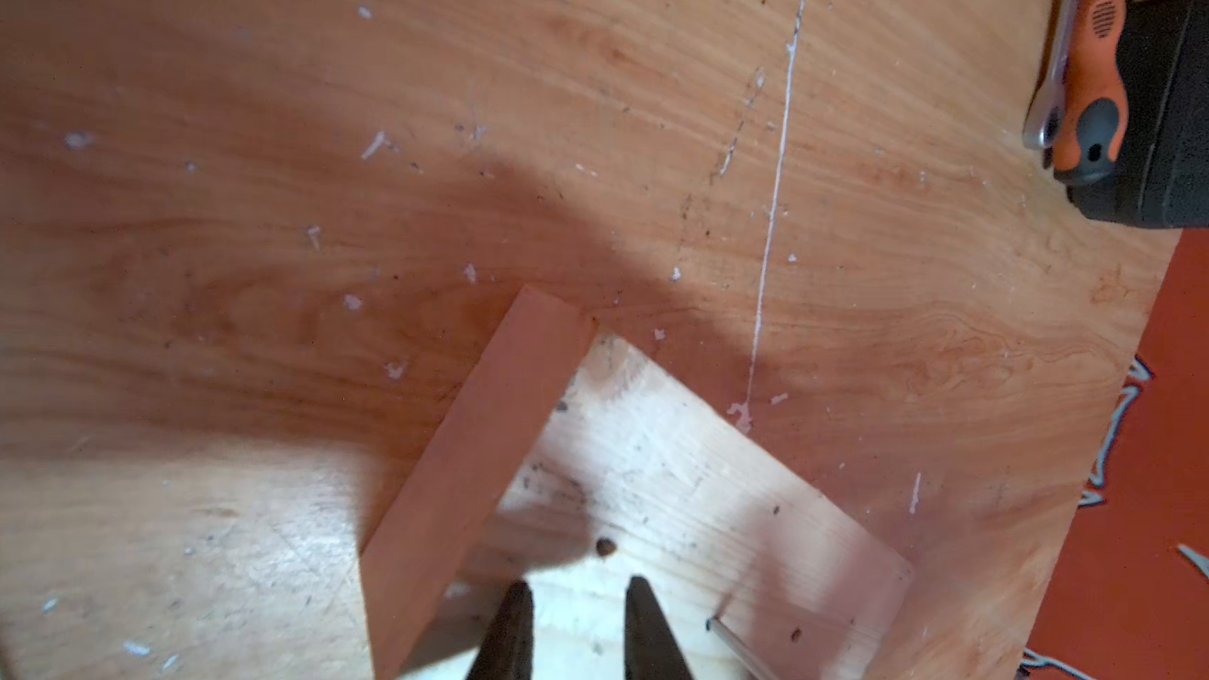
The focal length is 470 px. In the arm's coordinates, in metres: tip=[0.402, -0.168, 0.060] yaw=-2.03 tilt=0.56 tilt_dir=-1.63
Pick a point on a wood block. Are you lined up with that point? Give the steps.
Wood block: pixel (639, 488)
Where the gripper would land: (561, 584)
Gap right in the picture ≈ 0.019 m
Gap up in the picture ≈ 0.016 m
Picture right, in the arm's axes = (cos(yaw), sin(yaw)) = (cos(-2.03), sin(-2.03)) = (-0.443, -0.896)
Picture up, in the arm's axes = (-sin(yaw), cos(yaw)) = (0.896, -0.443)
Move = gap right * picture right + gap up * picture up = 0.019 * (-0.443, -0.896) + 0.016 * (0.896, -0.443) = (0.006, -0.024) m
Goal = tip + move = (0.402, -0.168) + (0.006, -0.024) = (0.408, -0.192) m
Distance to move = sqrt(0.006^2 + (-0.024)^2) = 0.025 m
Lined up (within 0.02 m)? 0.025 >= 0.02, so no
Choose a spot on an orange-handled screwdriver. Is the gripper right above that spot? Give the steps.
Orange-handled screwdriver: pixel (1088, 146)
Where the gripper would land: (561, 584)
Gap right in the picture ≈ 0.316 m
Gap up in the picture ≈ 0.096 m
Picture right, in the arm's axes = (cos(yaw), sin(yaw)) = (cos(-2.03), sin(-2.03)) = (-0.443, -0.896)
Picture up, in the arm's axes = (-sin(yaw), cos(yaw)) = (0.896, -0.443)
Move = gap right * picture right + gap up * picture up = 0.316 * (-0.443, -0.896) + 0.096 * (0.896, -0.443) = (-0.054, -0.326) m
Goal = tip + move = (0.402, -0.168) + (-0.054, -0.326) = (0.348, -0.494) m
Distance to move = sqrt((-0.054)^2 + (-0.326)^2) = 0.330 m
Lined up (within 0.02 m)? 0.330 >= 0.02, so no
